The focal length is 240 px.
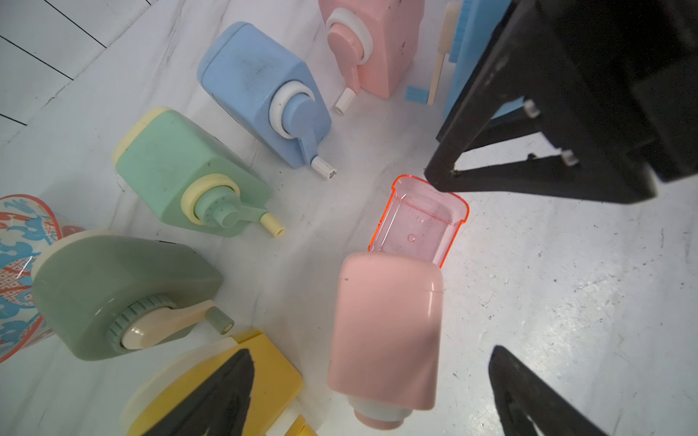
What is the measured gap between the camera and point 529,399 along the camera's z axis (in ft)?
0.229

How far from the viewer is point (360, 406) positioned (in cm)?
11.1

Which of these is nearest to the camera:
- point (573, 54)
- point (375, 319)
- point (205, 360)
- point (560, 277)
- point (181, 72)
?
point (573, 54)

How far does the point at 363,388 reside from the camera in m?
0.109

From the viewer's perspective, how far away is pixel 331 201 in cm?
20.8

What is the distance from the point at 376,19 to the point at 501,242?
0.166 m

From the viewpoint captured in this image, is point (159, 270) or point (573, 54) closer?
point (573, 54)

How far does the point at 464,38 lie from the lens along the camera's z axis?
5.78 inches

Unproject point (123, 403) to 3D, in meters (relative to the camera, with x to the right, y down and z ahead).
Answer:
(-0.196, 0.142, 0.202)

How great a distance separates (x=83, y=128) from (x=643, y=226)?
0.517 m

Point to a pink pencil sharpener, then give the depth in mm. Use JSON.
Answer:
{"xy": [384, 324], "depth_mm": 111}

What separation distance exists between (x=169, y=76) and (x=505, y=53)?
0.324 m

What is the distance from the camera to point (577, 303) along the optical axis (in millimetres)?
171

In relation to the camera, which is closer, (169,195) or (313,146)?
(169,195)

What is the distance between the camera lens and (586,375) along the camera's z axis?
162 millimetres

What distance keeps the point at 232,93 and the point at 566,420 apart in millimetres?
196

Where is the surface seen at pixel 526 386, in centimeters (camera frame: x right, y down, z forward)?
(4.9, 4.6, 7.2)

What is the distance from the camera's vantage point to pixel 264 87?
0.145 m
